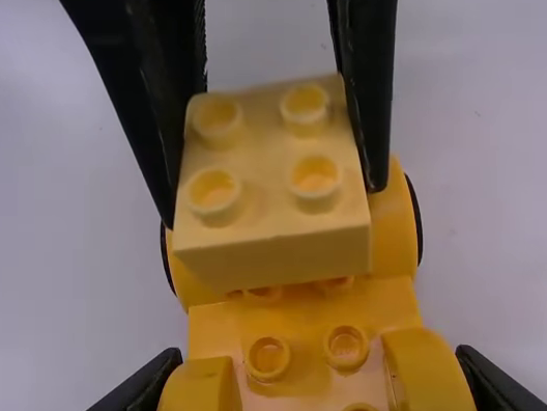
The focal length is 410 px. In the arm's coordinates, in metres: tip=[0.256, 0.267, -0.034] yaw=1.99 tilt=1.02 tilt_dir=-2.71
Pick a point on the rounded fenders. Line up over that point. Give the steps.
Rounded fenders: pixel (437, 400)
Where the gripper would land: (321, 371)
Offset right in the image ≈ 0.020 m
Offset up in the image ≈ -0.011 m
Image right, in the arm's axes = (cos(yaw), sin(yaw)) = (cos(1.99), sin(1.99)) = (-0.407, 0.913)
Image up, in the arm's axes = (-sin(yaw), cos(yaw)) = (-0.913, -0.407)
Move = offset right × image right + offset up × image up = 0.020 × (-0.407, 0.913) + (-0.011) × (-0.913, -0.407) = (0.002, 0.023) m
Goal = tip + move = (0.256, 0.267) + (0.002, 0.023) = (0.258, 0.290) m
Length of the move = √(0.002² + 0.023²) = 0.023 m
Lined up already (within 0.02 m)? 0.023 ≥ 0.02, so no
